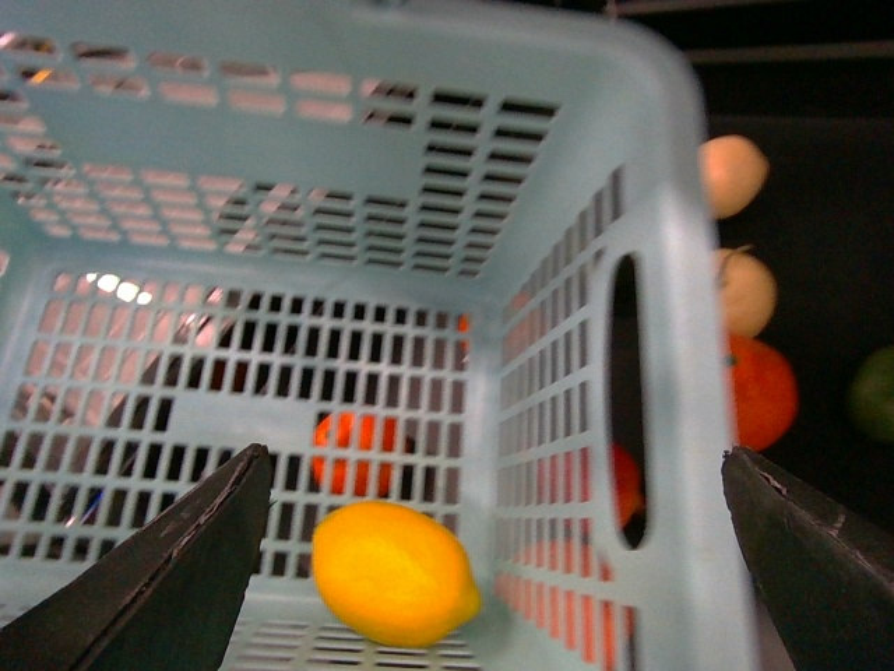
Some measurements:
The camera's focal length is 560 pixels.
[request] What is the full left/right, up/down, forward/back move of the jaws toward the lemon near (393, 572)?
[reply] left by 0.034 m, down by 0.156 m, forward by 0.097 m
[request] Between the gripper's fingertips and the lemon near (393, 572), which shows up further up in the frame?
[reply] the gripper's fingertips
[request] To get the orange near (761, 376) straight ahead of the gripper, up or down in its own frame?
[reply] down
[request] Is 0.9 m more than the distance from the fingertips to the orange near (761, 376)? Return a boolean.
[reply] true
